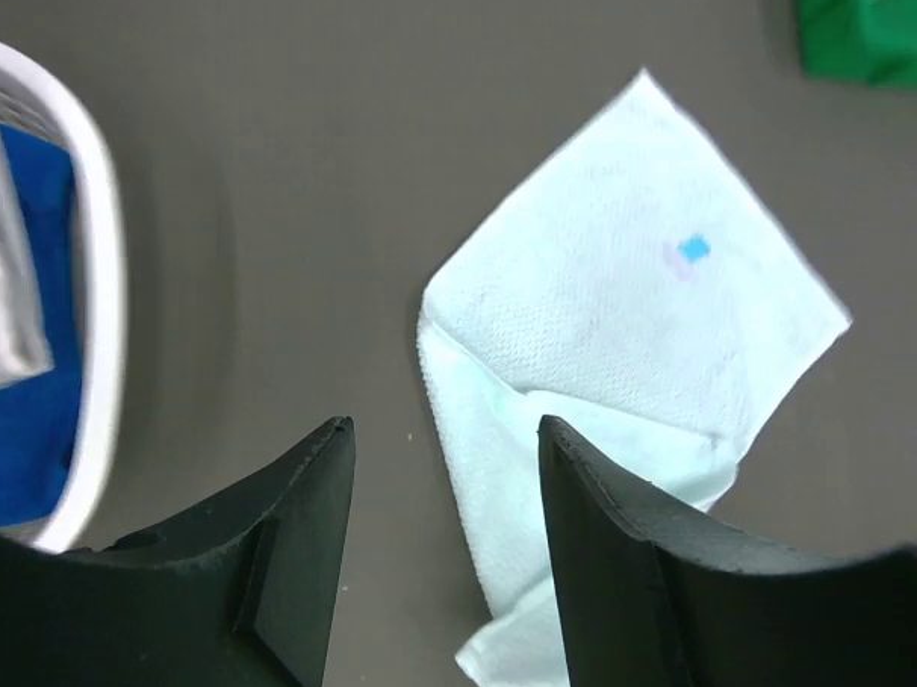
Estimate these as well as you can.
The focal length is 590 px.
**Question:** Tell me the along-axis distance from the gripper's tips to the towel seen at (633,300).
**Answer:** ~0.201 m

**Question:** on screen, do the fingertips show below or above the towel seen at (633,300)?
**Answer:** below

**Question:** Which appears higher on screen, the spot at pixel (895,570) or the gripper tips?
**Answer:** the gripper tips

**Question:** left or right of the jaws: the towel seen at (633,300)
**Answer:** right

